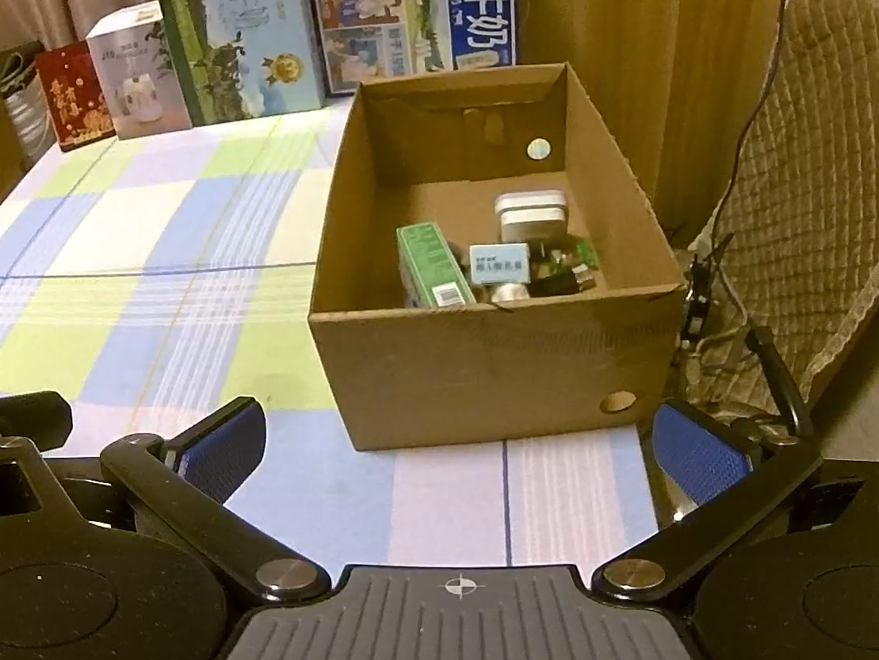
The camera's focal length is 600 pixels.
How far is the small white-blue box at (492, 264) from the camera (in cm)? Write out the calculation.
True span ≈ 4.0 cm
Edge pixels: (470, 265), (529, 263)
Span in the image = √((529 - 470)² + (265 - 263)²) = 59 px
Depth = focal length × true span / span in the image = 600 × 4.0 / 59 = 40.7 cm
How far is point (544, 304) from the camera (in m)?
0.315
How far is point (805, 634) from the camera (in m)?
0.043
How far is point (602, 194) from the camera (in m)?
0.494
